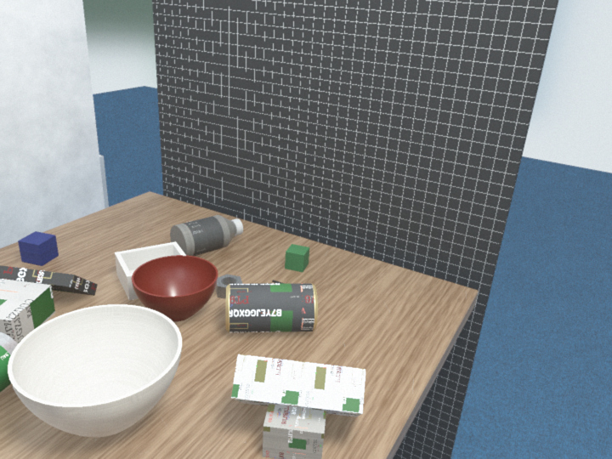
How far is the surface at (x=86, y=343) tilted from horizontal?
62 degrees.
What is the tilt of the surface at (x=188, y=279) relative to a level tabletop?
59 degrees.
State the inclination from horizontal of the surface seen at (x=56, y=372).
57 degrees.
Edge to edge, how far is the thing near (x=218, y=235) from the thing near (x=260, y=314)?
6.6 inches.
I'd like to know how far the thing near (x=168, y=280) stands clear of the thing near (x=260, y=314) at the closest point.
0.6 inches.
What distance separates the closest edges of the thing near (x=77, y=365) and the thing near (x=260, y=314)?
3.9 inches.
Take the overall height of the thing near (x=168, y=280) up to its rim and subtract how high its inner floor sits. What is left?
2.4 inches.
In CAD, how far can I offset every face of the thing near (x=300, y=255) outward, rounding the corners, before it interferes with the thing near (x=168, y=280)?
6.1 inches.
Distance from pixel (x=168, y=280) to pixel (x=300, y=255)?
8.6 inches.
